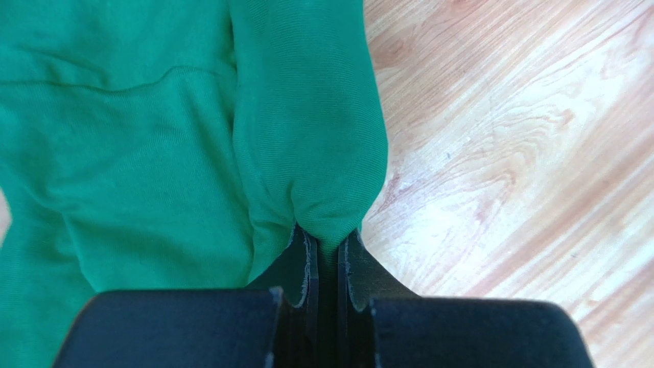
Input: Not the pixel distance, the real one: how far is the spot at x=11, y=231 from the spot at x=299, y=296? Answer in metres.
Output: About 0.17 metres.
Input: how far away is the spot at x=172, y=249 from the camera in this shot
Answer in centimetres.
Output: About 16 centimetres.
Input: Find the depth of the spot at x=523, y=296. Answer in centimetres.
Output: About 19 centimetres.
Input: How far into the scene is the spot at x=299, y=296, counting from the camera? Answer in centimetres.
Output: About 7 centimetres.
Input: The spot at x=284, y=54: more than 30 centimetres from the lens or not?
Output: No.
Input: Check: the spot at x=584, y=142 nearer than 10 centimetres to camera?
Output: No.
